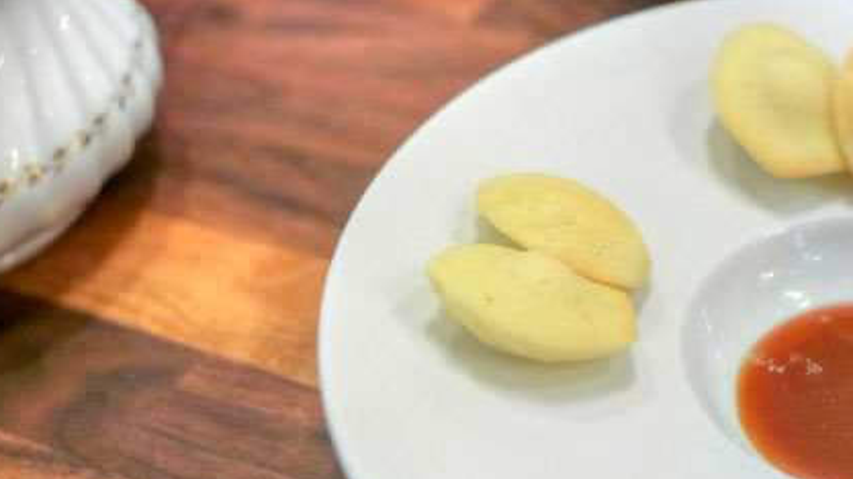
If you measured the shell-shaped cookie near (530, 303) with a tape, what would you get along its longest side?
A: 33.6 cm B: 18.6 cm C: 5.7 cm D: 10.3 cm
C

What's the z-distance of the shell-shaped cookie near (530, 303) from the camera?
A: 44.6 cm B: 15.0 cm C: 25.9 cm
A

